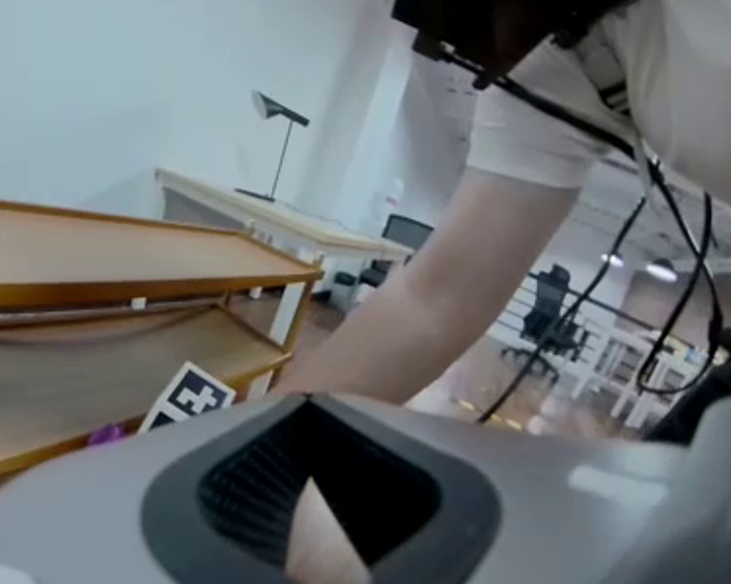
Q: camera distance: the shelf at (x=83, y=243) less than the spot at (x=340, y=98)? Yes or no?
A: Yes
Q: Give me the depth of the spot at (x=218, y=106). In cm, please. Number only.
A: 114.3
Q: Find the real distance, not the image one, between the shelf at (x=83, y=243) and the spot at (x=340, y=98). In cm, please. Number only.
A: 215.4
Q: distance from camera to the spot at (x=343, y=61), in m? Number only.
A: 1.767
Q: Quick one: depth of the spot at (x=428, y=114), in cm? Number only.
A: 338.8
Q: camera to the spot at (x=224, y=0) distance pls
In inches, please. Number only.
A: 34.1
